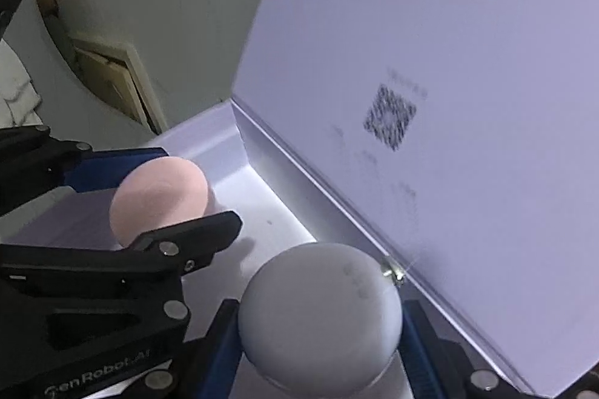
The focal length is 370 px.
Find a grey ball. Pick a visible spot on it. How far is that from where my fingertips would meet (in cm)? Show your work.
Where the fingertips would meet: pixel (322, 313), depth ≈ 12.9 cm
Grey ball: pixel (320, 328), depth ≈ 9.8 cm
Forward = object depth − fingertip depth = 9.8 − 12.9 = -3.1 cm
Right of the fingertips ≈ -0.1 cm
Down from the fingertips ≈ -0.4 cm
Total distance = √(forward² + right² + down²) = √((-3.1)² + (-0.1)² + (-0.4)²) = 3.1 cm
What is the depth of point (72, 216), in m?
0.190
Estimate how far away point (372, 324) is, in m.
0.097
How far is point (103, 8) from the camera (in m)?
0.588
